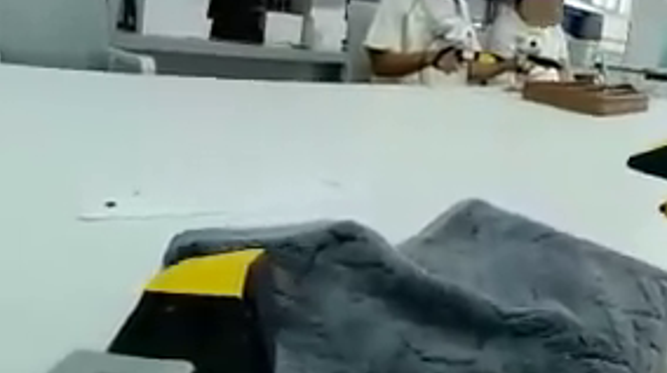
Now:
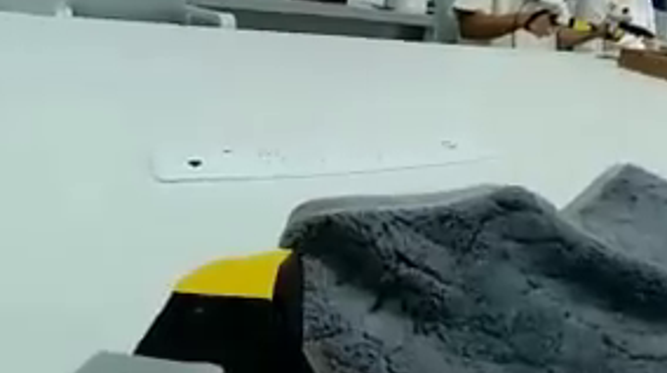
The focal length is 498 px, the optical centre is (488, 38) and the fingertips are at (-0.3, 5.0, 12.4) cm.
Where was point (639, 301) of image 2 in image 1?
[453, 320]
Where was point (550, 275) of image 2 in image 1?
[370, 294]
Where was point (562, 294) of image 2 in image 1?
[379, 309]
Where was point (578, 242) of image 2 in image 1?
[397, 268]
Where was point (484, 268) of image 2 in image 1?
[317, 287]
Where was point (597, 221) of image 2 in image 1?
[436, 250]
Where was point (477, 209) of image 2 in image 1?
[313, 239]
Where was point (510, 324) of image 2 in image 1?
[334, 332]
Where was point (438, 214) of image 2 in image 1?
[281, 243]
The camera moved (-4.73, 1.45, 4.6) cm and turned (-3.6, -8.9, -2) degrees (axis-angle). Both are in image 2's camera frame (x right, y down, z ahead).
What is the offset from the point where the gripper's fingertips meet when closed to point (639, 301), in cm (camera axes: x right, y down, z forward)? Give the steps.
Same point in image 1: (453, 320)
Lens distortion: too large to triangulate
Estimated depth: about 15.4 cm
Right of the camera: about 5.4 cm
Down from the camera: about 9.4 cm
From the fingertips = (right, down, depth) - fingertips = (5.4, 9.4, 15.4) - (-0.3, 5.0, 12.4) = (5.7, 4.4, 3.0) cm
Would the fingertips close on that exact spot? no
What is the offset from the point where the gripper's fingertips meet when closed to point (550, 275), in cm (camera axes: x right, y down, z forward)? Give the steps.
Same point in image 1: (370, 294)
Lens distortion: too large to triangulate
Estimated depth: about 16.7 cm
Right of the camera: about 2.3 cm
Down from the camera: about 8.7 cm
From the fingertips = (right, down, depth) - fingertips = (2.3, 8.7, 16.7) - (-0.3, 5.0, 12.4) = (2.6, 3.7, 4.3) cm
Would the fingertips close on that exact spot? no
